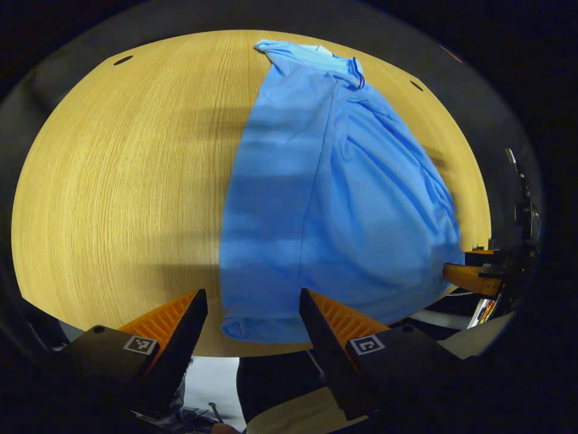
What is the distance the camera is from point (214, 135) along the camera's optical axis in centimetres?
19.1

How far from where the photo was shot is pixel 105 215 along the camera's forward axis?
0.489 ft

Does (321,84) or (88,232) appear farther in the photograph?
(321,84)

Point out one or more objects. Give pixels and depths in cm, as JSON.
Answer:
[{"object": "table", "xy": [121, 181], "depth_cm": 15.9}, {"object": "shirt", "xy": [331, 199], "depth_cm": 21.0}]

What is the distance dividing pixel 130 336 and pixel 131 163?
21.2 cm

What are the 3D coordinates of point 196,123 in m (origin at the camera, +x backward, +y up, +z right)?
(-0.188, 0.130, -0.105)

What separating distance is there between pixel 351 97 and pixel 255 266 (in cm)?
30.1

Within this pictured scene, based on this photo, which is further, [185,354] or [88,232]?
[88,232]

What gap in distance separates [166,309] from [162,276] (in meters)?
0.080

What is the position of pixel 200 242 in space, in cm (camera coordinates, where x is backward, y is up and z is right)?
(-17.6, -2.9, -8.8)

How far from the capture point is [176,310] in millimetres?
99

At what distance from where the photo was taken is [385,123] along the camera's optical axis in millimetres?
248

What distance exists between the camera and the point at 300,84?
22.1cm

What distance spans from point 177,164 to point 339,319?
221 mm

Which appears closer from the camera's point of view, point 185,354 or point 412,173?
point 185,354

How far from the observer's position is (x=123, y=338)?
0.048 meters

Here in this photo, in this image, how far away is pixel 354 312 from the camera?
0.373 feet

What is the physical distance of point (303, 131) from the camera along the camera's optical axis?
0.205 meters
